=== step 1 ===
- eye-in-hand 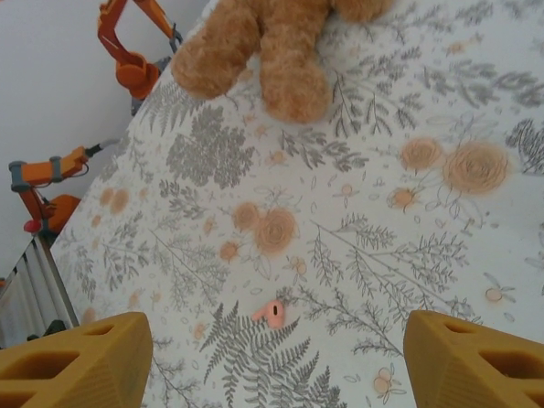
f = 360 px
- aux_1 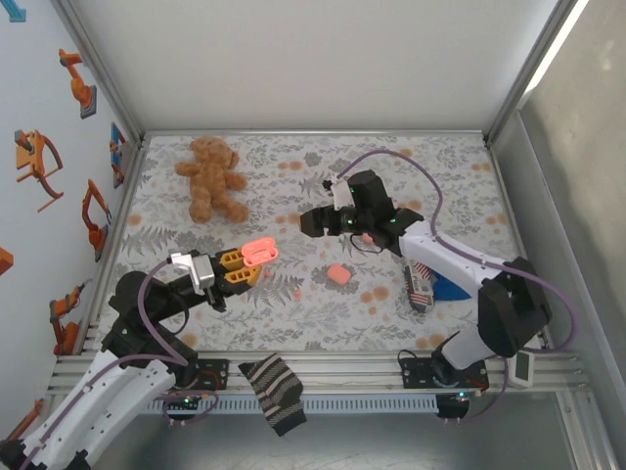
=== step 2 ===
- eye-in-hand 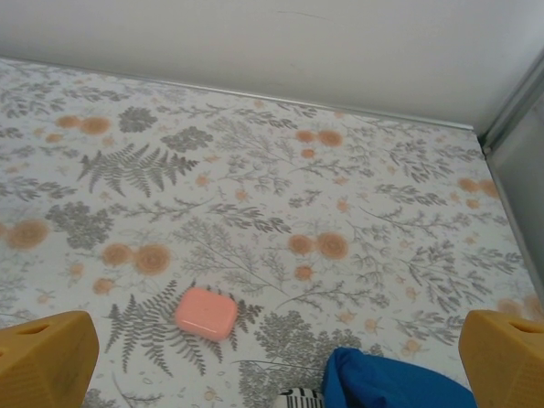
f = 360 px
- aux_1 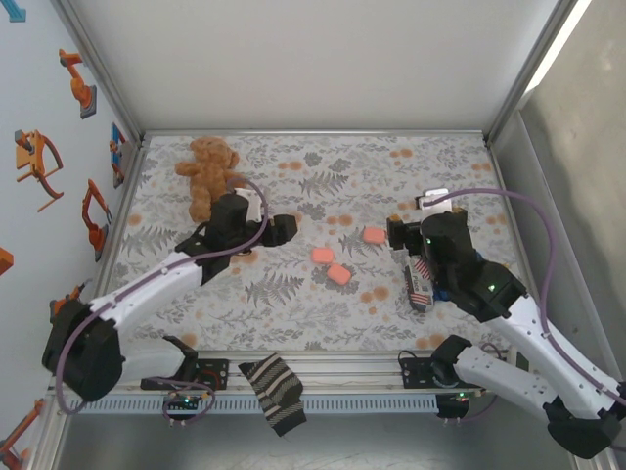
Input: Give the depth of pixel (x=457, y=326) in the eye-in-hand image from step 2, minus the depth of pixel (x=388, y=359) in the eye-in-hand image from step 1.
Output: 159 millimetres
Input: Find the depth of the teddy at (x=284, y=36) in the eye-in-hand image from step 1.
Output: 334 millimetres
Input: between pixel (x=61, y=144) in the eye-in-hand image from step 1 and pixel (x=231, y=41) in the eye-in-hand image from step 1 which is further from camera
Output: Pixel (x=61, y=144) in the eye-in-hand image from step 1
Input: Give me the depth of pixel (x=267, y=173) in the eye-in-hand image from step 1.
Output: 369 millimetres
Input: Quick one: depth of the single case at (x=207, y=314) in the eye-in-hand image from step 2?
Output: 362 millimetres
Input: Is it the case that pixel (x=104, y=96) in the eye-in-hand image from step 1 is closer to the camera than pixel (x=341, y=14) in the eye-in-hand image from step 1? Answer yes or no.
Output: No
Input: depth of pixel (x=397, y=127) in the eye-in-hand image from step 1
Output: 301 millimetres
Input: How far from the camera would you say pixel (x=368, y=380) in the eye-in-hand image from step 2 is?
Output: 322 millimetres
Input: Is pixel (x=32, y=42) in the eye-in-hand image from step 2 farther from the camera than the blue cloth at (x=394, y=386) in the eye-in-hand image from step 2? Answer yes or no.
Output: Yes
